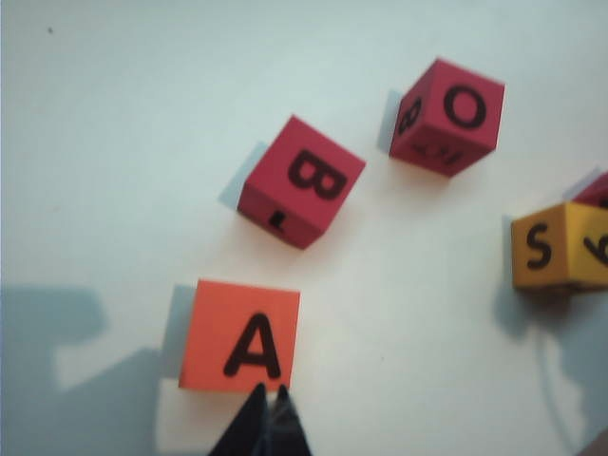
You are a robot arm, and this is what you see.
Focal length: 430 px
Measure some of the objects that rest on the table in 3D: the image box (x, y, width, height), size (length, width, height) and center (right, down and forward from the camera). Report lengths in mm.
- red letter cube: [238, 116, 127, 132], [53, 50, 50], [-4, -22, 259] mm
- red letter cube: [390, 59, 114, 118], [54, 51, 53], [93, -70, 293] mm

